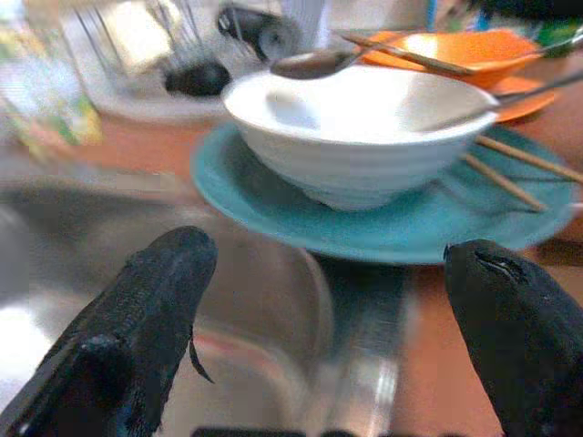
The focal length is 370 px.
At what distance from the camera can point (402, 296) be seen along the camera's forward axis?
0.182 metres

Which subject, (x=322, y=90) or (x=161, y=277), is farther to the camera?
(x=322, y=90)

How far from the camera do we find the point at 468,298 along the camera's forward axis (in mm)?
88

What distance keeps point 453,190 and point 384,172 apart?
0.264ft

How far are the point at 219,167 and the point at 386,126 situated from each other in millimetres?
128

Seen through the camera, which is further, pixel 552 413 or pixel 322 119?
pixel 322 119

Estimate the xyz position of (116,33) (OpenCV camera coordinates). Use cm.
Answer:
(-22.0, -23.3, 45.0)

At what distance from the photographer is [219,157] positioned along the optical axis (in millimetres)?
246

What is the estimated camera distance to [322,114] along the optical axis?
0.280 m

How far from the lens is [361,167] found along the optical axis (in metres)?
0.176

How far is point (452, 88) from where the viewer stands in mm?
243

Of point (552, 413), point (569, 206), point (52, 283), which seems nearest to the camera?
point (552, 413)

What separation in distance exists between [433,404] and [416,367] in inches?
0.64

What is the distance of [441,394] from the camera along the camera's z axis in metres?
0.145

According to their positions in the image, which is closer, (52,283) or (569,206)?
(569,206)

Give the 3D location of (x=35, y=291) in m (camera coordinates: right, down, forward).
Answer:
(-0.263, 0.071, 0.373)

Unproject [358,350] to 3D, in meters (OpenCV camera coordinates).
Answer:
(0.028, 0.056, 0.162)

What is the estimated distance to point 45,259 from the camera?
36.0 centimetres

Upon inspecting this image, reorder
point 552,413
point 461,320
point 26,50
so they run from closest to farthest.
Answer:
point 552,413 → point 461,320 → point 26,50

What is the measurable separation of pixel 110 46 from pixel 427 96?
413 millimetres

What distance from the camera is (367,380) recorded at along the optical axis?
0.150m

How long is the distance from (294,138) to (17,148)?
36.2 centimetres

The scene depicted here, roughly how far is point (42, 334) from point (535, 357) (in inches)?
16.82
